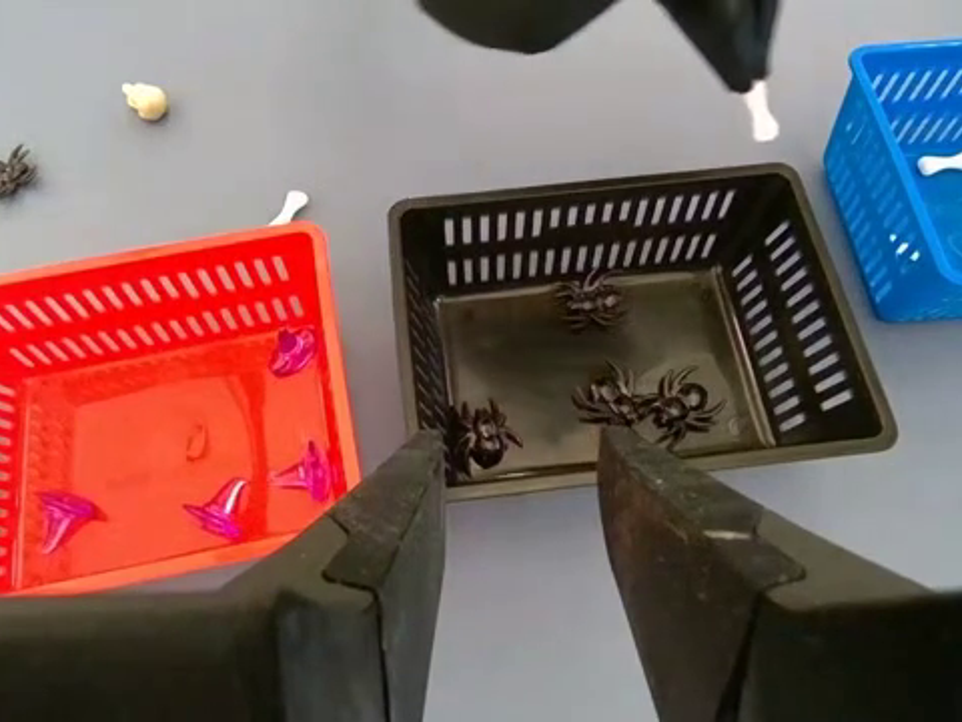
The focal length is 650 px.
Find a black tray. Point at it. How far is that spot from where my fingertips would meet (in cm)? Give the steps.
Where the fingertips would meet: pixel (518, 474), depth ≈ 10.9 cm
Black tray: pixel (706, 241), depth ≈ 27.1 cm
Ahead = object depth − fingertip depth = 27.1 − 10.9 = 16.2 cm
Right of the fingertips ≈ 9.4 cm
Down from the fingertips ≈ -6.9 cm
Distance = √(ahead² + right² + down²) = √(16.2² + 9.4² + (-6.9)²) = 20.0 cm
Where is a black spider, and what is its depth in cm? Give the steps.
Location: (590, 299)
Edges: (564, 313), (620, 290)
Span in pixels = √((620 − 564)² + (313 − 290)²) = 61 px
True span ≈ 2.7 cm
Depth = focal length × true span ÷ span in pixels = 650 × 2.7 ÷ 61 = 28.8 cm
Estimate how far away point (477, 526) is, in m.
0.25
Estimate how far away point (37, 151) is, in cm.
32.0
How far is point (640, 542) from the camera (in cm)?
8.5
